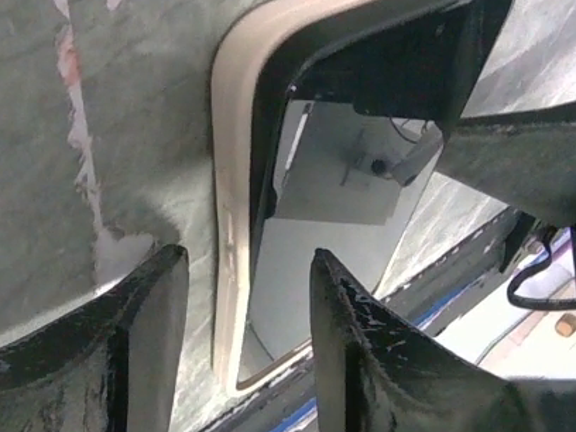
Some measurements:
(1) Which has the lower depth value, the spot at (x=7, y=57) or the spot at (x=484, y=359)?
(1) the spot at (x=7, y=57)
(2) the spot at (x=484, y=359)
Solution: 1
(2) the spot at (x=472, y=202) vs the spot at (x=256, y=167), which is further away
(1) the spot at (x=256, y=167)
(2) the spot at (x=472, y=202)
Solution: 2
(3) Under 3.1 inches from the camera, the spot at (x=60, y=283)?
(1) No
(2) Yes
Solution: 1
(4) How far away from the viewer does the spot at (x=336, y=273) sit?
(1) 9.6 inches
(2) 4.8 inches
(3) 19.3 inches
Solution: 2
